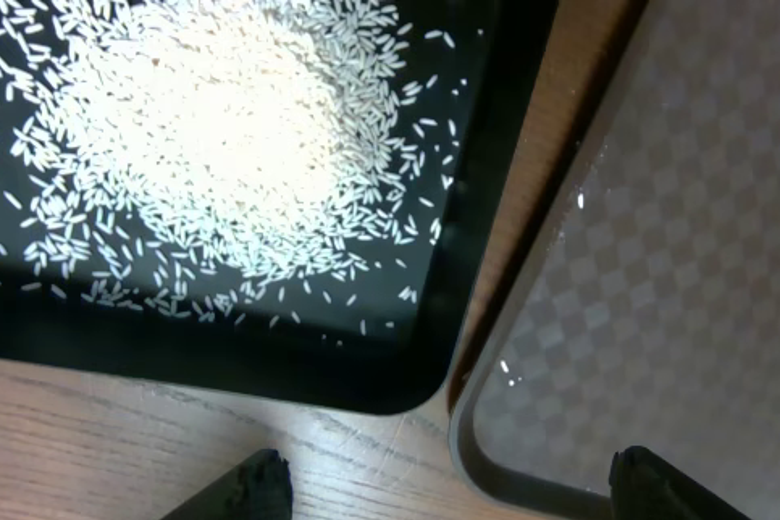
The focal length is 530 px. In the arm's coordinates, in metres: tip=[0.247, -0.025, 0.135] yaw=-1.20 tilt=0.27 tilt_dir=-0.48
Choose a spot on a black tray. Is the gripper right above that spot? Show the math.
Black tray: pixel (380, 373)
Where the gripper would land: (376, 280)
Gap right in the image ≈ 0.000 m
Gap up in the image ≈ -0.042 m
Image right, in the arm's axes = (cos(yaw), sin(yaw)) = (cos(-1.20), sin(-1.20)) = (0.362, -0.932)
Image up, in the arm's axes = (-sin(yaw), cos(yaw)) = (0.932, 0.362)
Move = gap right × image right + gap up × image up = 0.000 × (0.362, -0.932) + (-0.042) × (0.932, 0.362) = (-0.039, -0.015) m
Goal = tip + move = (0.247, -0.025) + (-0.039, -0.015) = (0.208, -0.040) m
Distance to move = √((-0.039)² + (-0.015)²) = 0.042 m
Lined up (within 0.02 m)? 0.042 ≥ 0.02, so no
